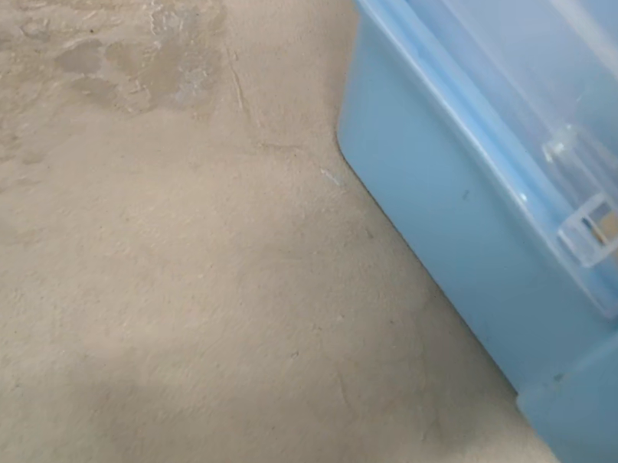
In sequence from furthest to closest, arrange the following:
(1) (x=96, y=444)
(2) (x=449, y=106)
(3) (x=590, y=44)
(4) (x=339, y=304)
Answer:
(4) (x=339, y=304), (1) (x=96, y=444), (2) (x=449, y=106), (3) (x=590, y=44)

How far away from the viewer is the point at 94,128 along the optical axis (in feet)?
0.599

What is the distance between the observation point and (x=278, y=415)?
150mm

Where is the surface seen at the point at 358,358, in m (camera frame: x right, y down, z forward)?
(0.016, 0.037, 0.159)

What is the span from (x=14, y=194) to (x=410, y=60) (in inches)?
4.74

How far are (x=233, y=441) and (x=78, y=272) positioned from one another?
2.44 inches

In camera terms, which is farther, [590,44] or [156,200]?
[156,200]

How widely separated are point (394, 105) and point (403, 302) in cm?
6.1

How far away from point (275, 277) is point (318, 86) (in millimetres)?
74

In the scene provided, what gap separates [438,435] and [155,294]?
0.092 metres

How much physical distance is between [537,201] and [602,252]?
0.055ft

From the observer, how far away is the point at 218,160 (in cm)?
18.2

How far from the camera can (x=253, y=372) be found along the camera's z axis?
15.5 cm

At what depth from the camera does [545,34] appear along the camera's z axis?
0.098 metres

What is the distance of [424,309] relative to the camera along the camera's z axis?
0.168 meters

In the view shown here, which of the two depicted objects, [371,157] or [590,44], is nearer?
[590,44]

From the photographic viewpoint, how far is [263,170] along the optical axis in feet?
0.600

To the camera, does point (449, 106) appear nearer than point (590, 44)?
No

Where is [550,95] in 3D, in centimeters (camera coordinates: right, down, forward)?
(5.1, -2.7, 10.1)

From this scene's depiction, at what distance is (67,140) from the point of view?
0.179m

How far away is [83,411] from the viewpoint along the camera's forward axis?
147 millimetres

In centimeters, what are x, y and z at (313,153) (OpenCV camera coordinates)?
(0.3, -2.6, 18.8)

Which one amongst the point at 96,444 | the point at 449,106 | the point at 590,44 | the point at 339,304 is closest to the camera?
the point at 590,44
